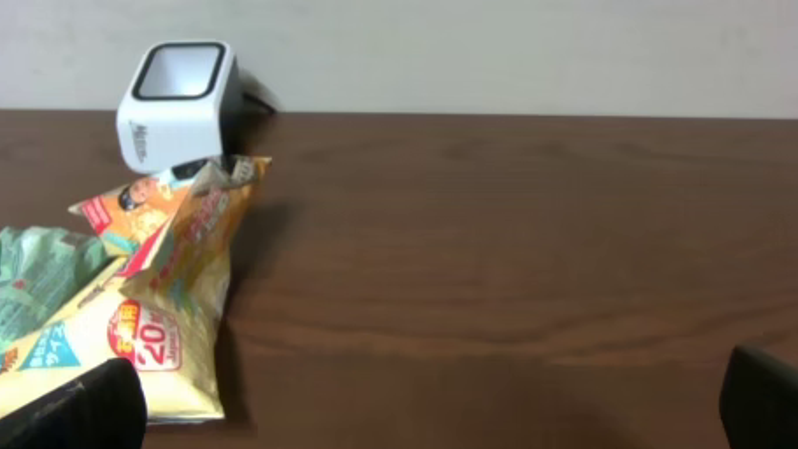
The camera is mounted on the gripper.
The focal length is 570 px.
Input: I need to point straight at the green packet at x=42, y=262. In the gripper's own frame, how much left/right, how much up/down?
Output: left 9.0 in, then down 4.1 in
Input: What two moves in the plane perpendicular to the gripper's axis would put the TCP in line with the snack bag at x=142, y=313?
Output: left 5.1 in, then down 3.4 in
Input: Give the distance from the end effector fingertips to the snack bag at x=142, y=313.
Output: about 8.4 in
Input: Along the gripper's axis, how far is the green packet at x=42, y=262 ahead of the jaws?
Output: about 8.7 in
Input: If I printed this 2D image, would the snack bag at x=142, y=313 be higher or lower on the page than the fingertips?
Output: higher
